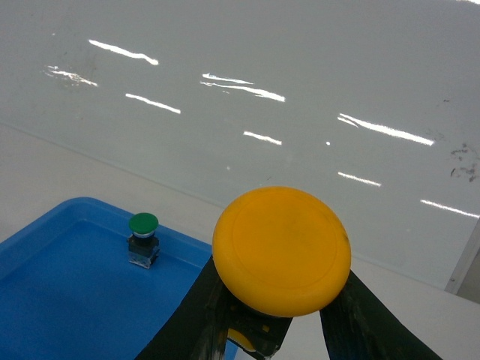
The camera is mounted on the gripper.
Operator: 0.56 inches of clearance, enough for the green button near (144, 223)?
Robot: no
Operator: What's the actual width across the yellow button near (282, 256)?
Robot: roughly 1.4 inches
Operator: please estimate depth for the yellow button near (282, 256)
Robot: roughly 2.8 inches
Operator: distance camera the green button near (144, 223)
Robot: roughly 15.4 inches
